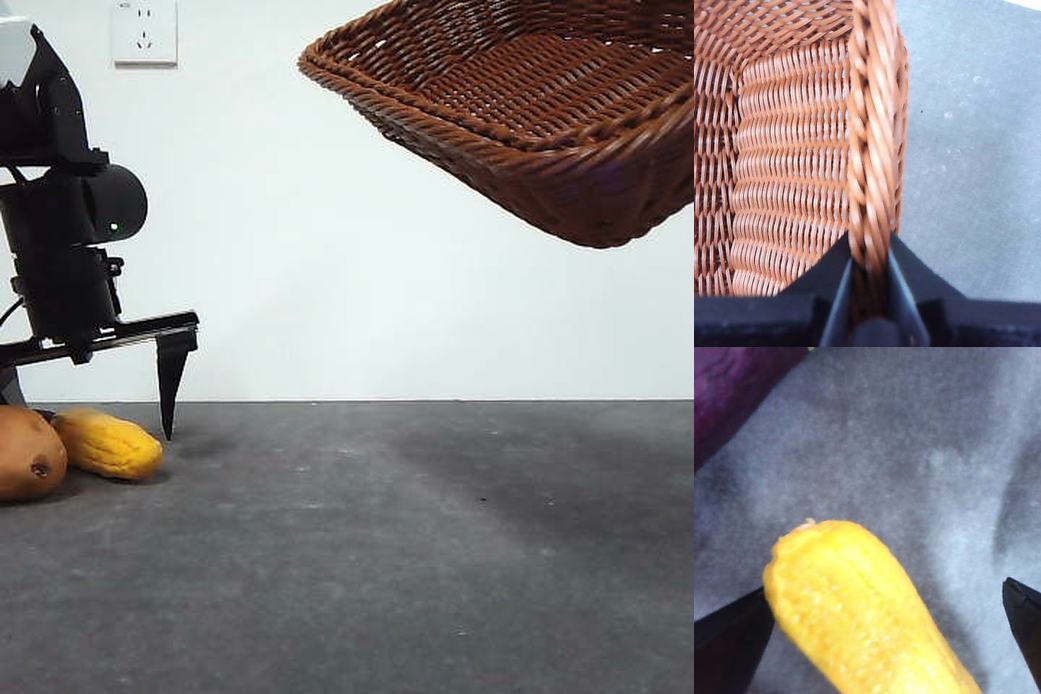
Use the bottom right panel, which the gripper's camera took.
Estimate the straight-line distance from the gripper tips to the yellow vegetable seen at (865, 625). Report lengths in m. Around 0.028 metres.
